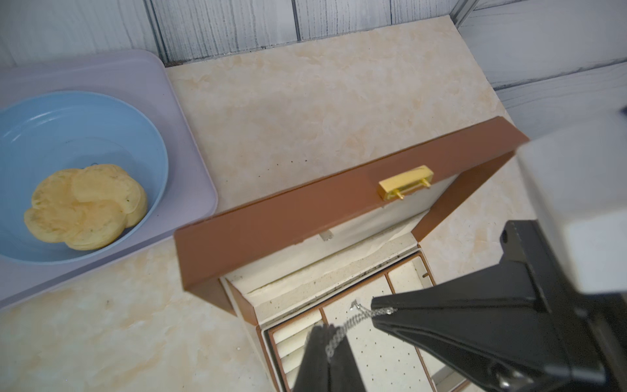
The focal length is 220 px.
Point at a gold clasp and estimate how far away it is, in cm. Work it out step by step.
Pixel: (406, 183)
Edges: (379, 194), (433, 174)
Size in pixels = sqrt((433 - 379)^2 + (194 - 174)^2) = 58 px
True size: about 3.3 cm
Depth = focal length * true size / size in pixels = 220 * 3.3 / 58 = 12.5 cm
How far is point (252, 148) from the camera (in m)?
0.33
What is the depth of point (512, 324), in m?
0.09
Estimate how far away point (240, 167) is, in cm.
32.2
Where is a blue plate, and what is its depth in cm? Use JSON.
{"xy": [78, 136], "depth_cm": 27.2}
